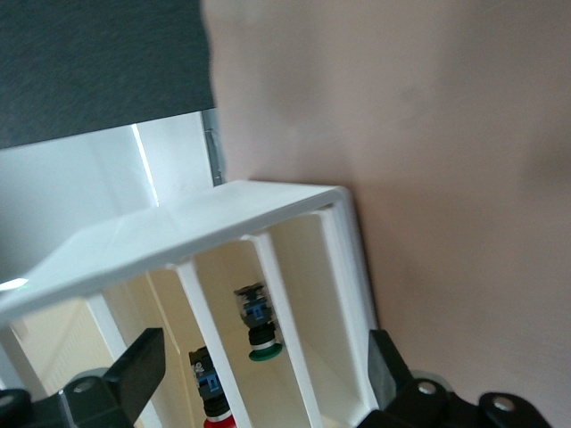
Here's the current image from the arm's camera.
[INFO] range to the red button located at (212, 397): 34cm.
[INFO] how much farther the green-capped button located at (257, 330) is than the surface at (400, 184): 13cm.
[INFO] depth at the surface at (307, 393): 33cm.
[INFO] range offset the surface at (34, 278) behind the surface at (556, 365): 10cm.
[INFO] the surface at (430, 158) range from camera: 22cm.
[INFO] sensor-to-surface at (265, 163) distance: 52cm.
